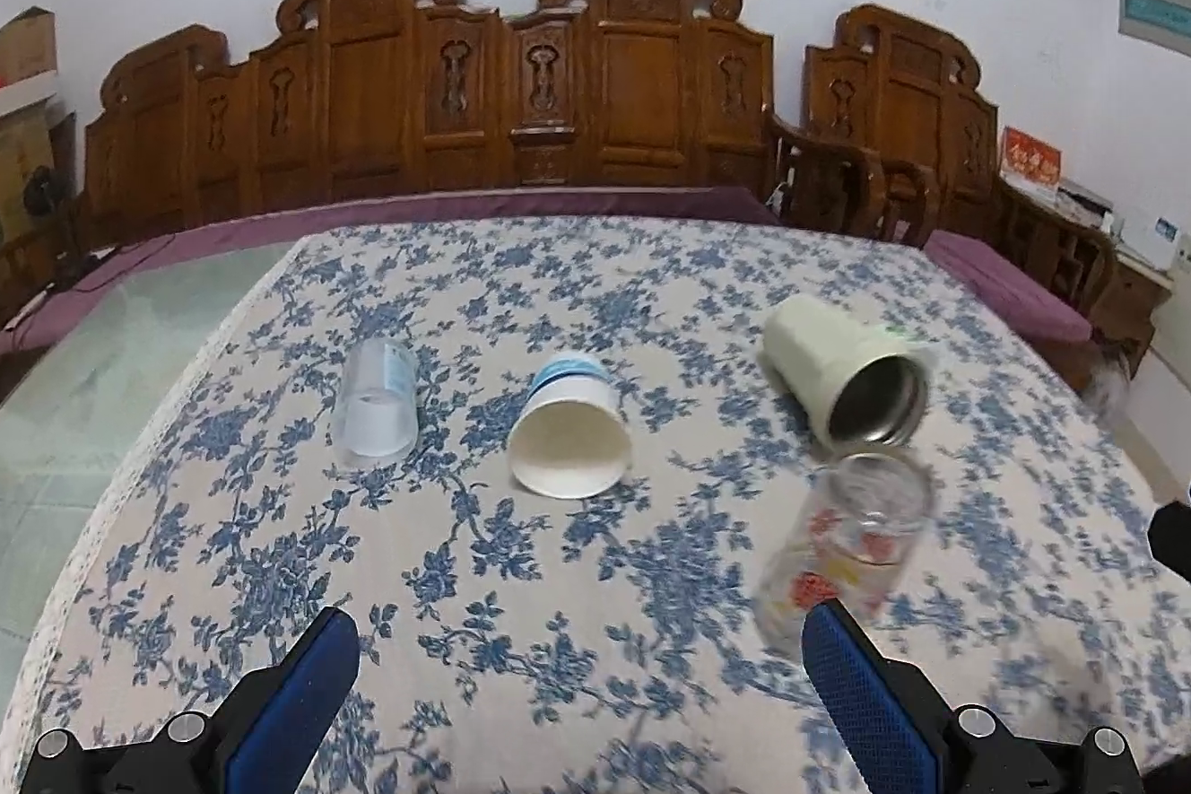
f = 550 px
From this view, does the paper cup appear wider than 200 mm? Answer yes or no. no
For a robot that picked up the cream steel-lined tumbler, which way would it carry it to reach the paper cup, left or right in the frame? left
